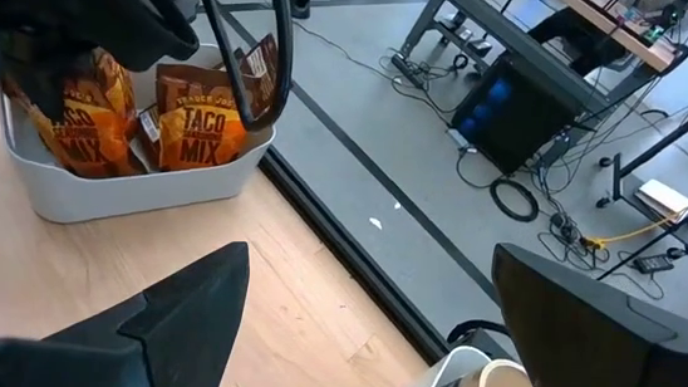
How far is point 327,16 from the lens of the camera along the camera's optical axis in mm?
2610

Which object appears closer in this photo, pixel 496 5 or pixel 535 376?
pixel 535 376

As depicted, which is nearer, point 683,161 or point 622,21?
point 622,21

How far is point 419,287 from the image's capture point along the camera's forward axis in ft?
5.060

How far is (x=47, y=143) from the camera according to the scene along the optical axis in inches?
12.11

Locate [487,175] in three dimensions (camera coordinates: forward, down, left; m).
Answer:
(2.217, -0.099, -0.778)

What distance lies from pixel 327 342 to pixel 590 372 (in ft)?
0.979

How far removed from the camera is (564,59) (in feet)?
7.015

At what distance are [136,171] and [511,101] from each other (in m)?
2.139

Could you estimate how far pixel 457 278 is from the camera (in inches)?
65.17

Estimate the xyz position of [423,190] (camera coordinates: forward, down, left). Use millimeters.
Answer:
(1915, -15, -372)

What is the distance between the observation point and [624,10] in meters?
2.077

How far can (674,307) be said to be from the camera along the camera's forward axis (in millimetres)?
2177

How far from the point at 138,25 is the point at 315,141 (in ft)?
5.242

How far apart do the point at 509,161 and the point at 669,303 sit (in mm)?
1115

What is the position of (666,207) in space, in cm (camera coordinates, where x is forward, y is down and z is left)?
(249.2, 8.7, -195.1)

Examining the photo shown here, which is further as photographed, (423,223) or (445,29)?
(445,29)

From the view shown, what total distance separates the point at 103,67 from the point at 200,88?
0.069 m

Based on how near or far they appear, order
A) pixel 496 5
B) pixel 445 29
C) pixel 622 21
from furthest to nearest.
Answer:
pixel 445 29, pixel 496 5, pixel 622 21

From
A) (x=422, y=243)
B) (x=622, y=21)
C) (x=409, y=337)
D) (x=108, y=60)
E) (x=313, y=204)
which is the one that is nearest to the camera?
(x=108, y=60)

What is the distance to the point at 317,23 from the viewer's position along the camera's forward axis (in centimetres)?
250.6

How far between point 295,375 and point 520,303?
0.880 feet

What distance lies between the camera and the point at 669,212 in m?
2.486
